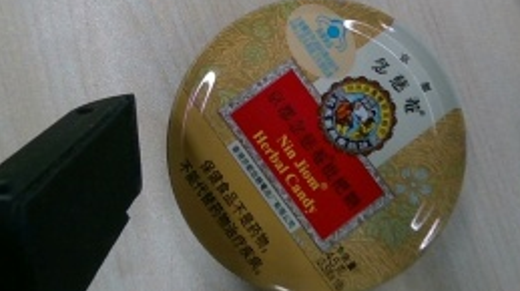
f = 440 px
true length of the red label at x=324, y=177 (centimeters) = 4
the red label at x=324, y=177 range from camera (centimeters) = 10
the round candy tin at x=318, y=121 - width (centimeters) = 7
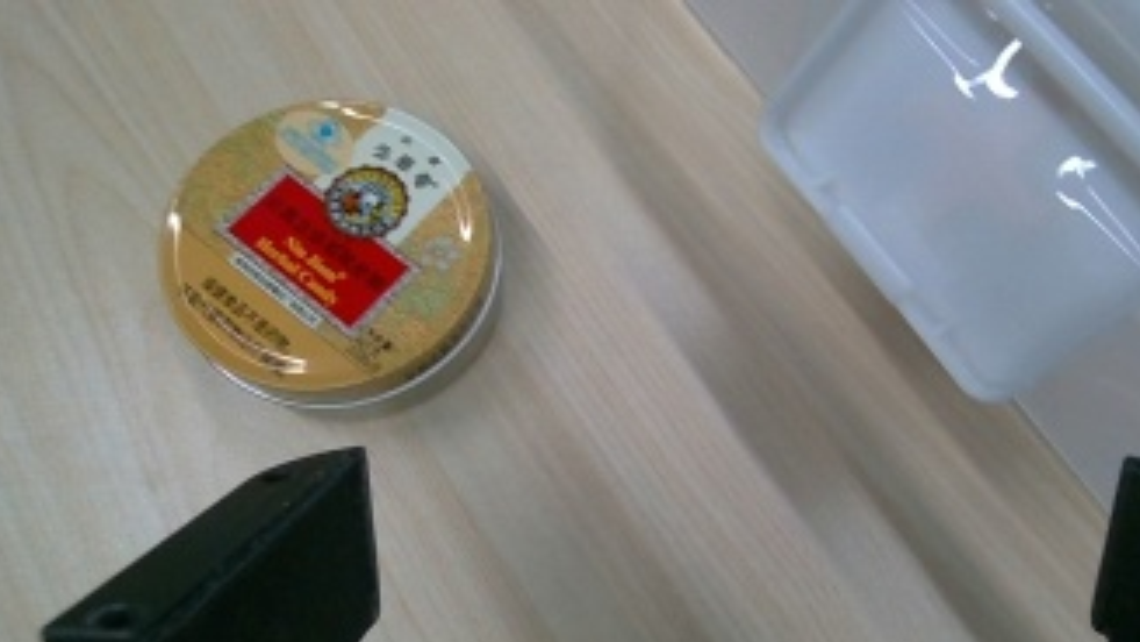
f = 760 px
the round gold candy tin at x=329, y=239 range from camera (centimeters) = 16
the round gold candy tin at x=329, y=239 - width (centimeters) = 7
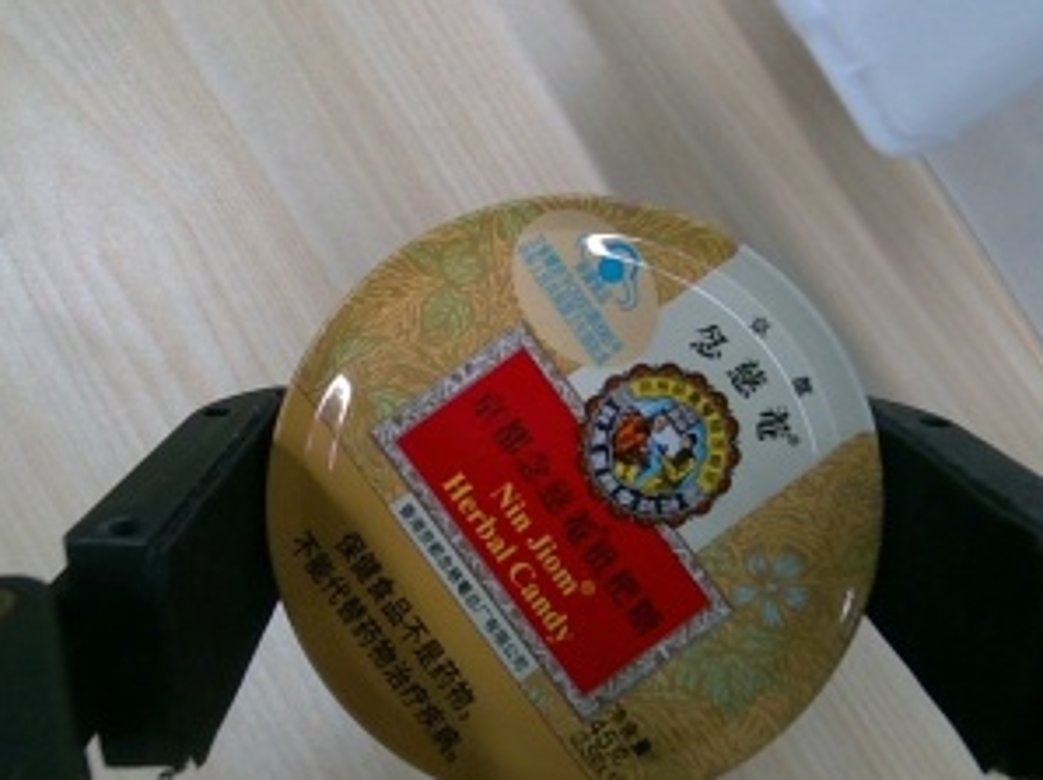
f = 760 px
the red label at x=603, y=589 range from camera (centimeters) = 7
